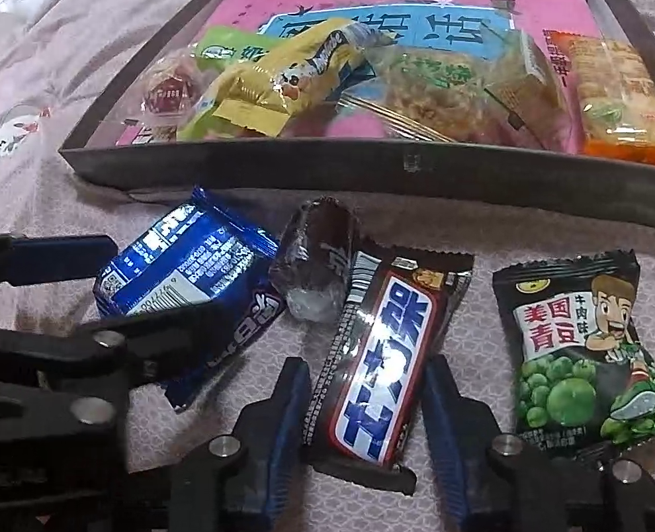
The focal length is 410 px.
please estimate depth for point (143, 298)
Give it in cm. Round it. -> Approximately 13 cm.
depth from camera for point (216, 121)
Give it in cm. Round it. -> Roughly 16 cm.
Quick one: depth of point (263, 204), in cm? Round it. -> That's 16 cm.
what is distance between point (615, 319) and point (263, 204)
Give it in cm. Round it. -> 13 cm
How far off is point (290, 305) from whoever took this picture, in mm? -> 132 mm or so.
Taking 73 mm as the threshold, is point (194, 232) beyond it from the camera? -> Yes.
